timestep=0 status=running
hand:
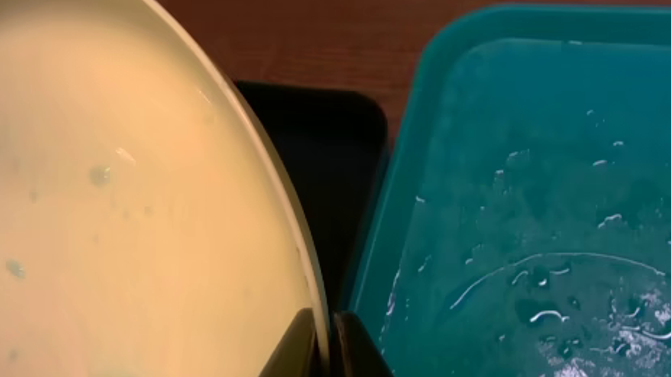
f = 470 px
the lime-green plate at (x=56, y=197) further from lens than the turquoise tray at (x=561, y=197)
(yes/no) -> no
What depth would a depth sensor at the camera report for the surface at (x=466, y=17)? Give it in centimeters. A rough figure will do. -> 28 cm
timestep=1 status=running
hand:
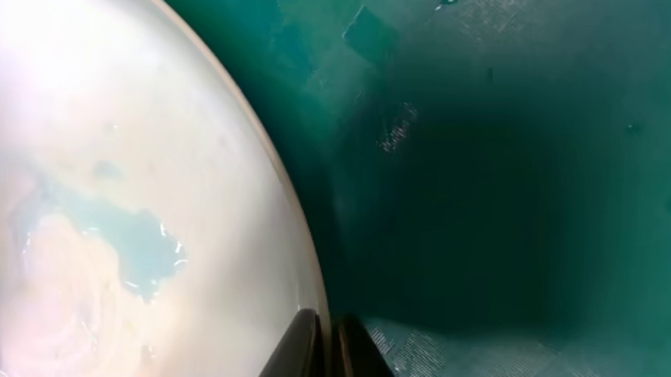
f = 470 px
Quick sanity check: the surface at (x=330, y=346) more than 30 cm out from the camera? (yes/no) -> no
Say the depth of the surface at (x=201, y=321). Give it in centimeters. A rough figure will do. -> 12 cm
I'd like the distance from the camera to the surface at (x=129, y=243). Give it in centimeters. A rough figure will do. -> 12 cm
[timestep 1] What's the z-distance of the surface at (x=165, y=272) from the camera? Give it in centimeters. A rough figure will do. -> 12 cm
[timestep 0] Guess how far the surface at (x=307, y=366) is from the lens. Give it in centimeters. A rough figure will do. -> 7 cm
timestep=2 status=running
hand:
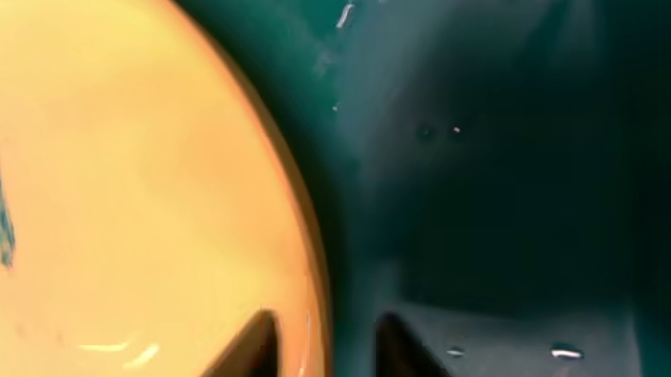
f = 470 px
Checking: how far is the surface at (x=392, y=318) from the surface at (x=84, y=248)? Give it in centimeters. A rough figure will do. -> 10 cm
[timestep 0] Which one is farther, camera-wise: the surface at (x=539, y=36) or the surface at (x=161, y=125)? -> the surface at (x=539, y=36)
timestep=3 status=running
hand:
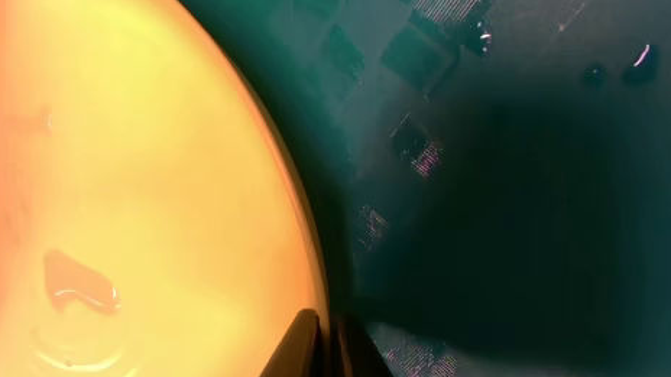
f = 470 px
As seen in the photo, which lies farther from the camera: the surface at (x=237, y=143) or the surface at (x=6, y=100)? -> the surface at (x=6, y=100)
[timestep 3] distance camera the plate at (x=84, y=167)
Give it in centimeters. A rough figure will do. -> 12 cm
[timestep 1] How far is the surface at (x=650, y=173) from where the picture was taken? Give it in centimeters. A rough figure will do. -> 9 cm
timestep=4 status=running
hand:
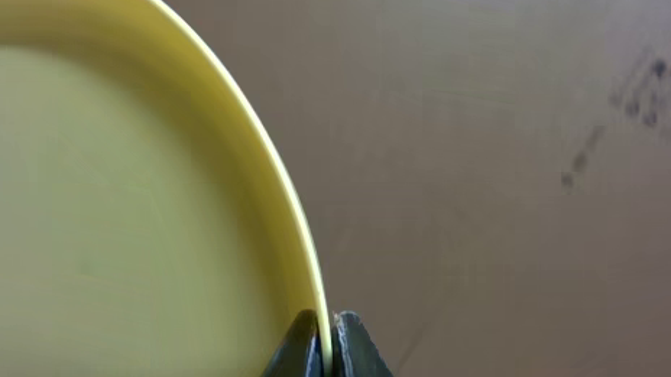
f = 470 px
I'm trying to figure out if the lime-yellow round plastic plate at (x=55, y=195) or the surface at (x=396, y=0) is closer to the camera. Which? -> the lime-yellow round plastic plate at (x=55, y=195)
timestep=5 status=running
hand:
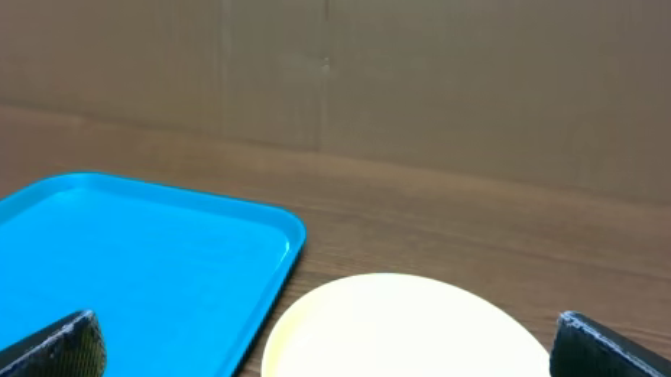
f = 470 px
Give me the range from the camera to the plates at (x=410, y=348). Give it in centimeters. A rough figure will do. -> 34 cm
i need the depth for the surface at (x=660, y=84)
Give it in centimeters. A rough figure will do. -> 53 cm
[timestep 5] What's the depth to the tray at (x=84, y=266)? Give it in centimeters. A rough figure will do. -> 39 cm
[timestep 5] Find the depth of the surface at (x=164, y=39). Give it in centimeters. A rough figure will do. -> 64 cm
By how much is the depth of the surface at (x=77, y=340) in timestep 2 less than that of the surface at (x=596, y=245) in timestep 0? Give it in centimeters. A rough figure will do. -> 8 cm
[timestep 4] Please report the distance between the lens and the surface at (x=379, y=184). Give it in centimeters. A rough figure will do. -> 53 cm
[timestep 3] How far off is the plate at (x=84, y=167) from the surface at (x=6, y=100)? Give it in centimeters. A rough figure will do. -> 3 cm
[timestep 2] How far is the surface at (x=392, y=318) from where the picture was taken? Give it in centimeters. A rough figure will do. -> 9 cm
